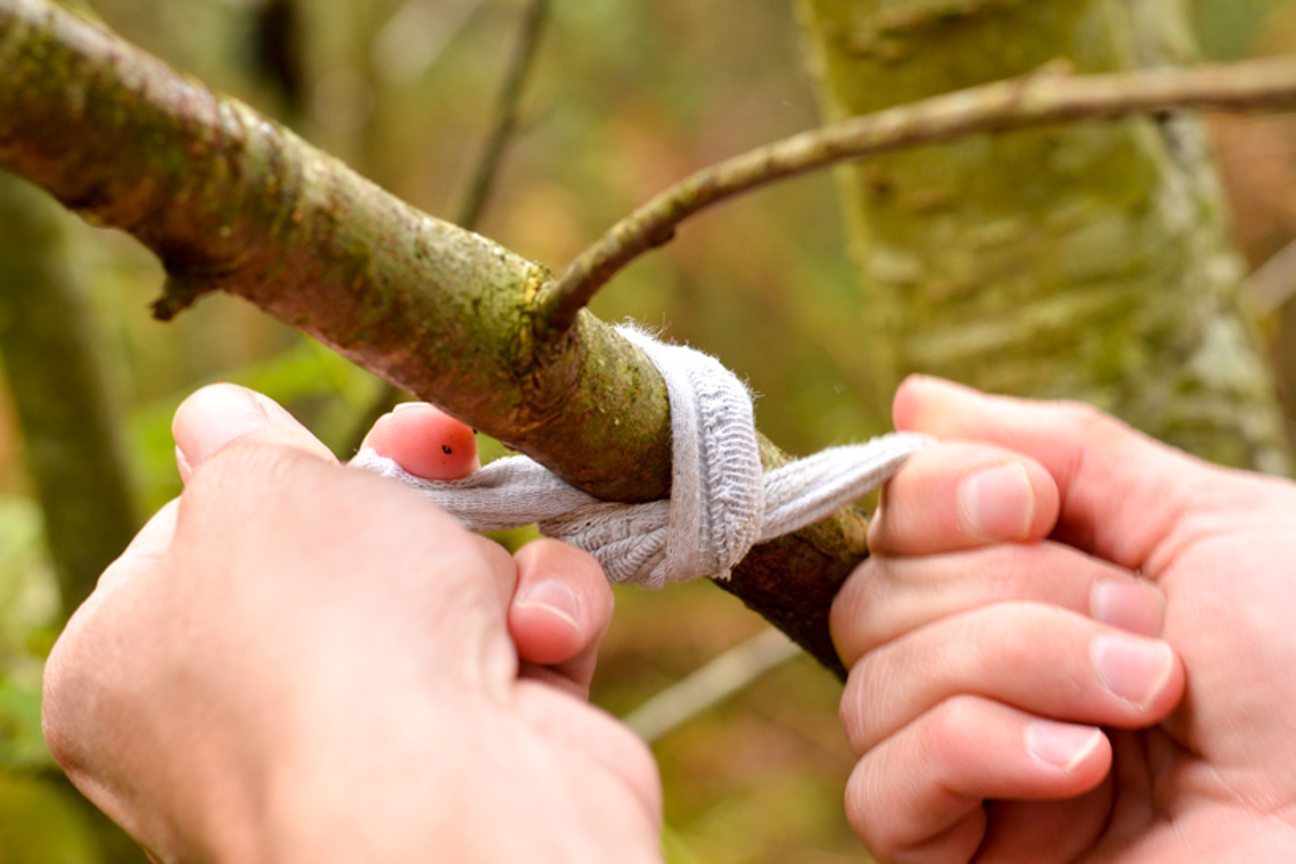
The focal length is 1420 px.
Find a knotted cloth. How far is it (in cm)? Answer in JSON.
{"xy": [696, 498], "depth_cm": 30.0}
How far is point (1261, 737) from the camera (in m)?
0.34
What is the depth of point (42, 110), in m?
0.21
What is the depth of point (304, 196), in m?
0.24
